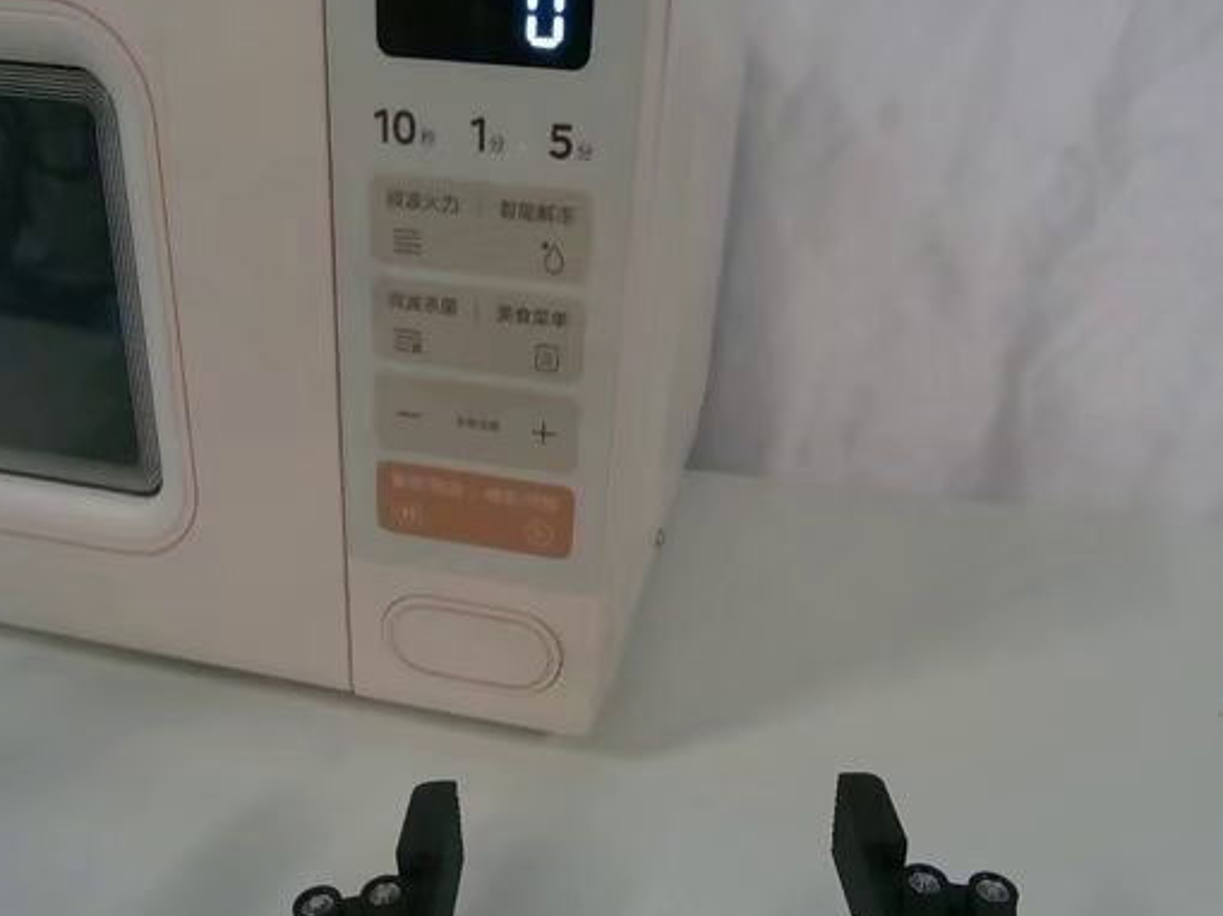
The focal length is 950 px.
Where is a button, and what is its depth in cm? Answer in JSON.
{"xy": [499, 648], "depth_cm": 29.0}
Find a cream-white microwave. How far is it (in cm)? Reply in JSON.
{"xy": [281, 240], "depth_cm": 25.1}
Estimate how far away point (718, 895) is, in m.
0.266
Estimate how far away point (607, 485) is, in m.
0.262
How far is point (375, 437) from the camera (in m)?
0.269
